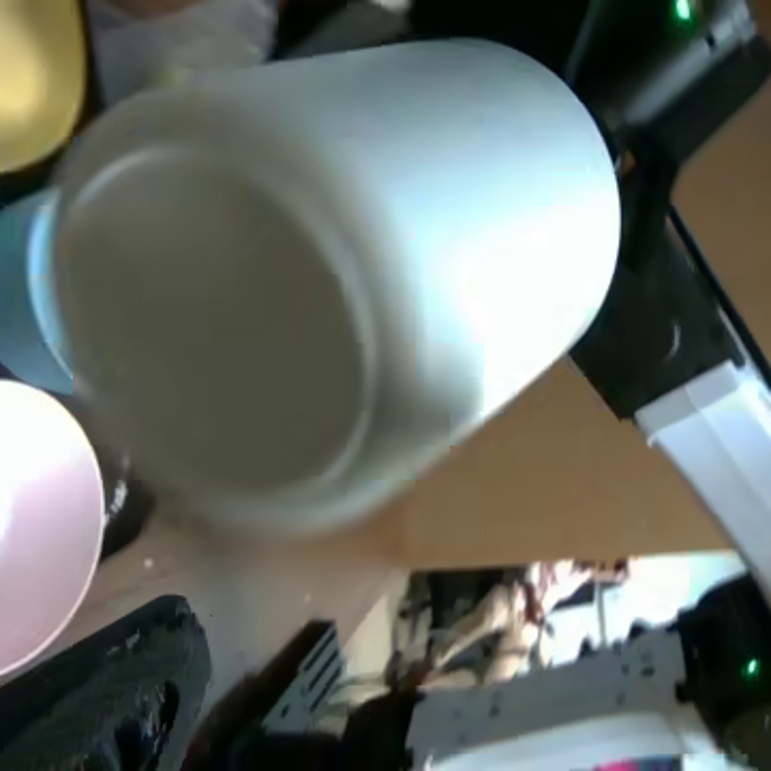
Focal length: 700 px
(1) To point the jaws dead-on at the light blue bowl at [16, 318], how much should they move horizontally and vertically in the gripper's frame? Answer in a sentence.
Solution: The gripper should go 8.6 inches to the left and 1.5 inches down.
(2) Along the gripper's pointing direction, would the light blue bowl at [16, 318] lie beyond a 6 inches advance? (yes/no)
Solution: yes
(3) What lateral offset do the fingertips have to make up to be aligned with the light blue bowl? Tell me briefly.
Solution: Around 8.6 inches to the left.
